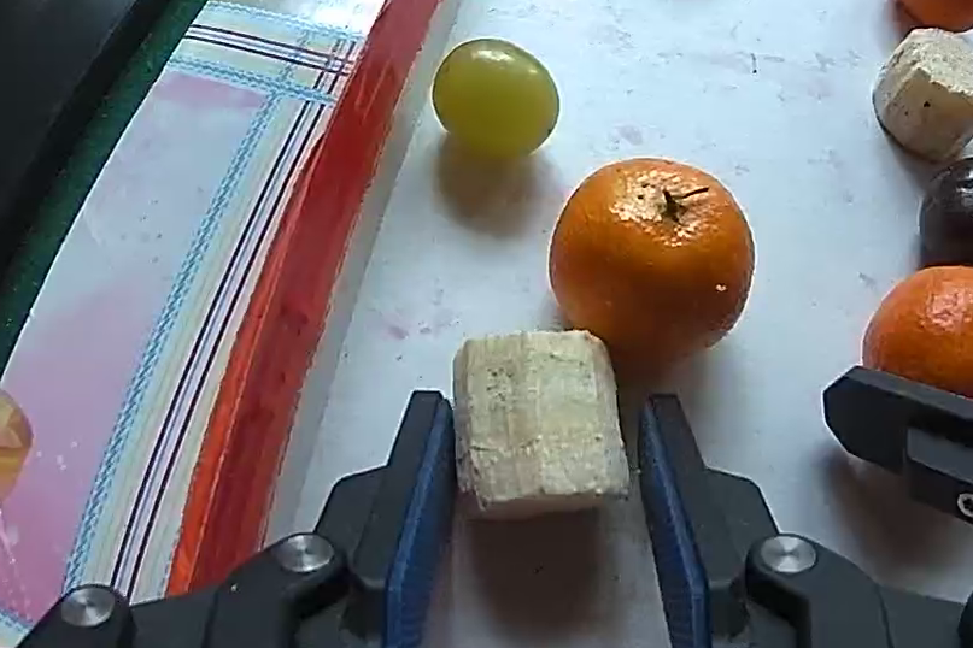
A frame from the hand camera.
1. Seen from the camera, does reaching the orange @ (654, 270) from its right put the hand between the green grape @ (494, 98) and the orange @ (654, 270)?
no
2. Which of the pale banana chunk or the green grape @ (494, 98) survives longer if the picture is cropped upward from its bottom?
the green grape
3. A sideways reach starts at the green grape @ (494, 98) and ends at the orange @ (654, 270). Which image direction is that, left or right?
right
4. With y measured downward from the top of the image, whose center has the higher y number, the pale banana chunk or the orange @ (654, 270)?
the pale banana chunk
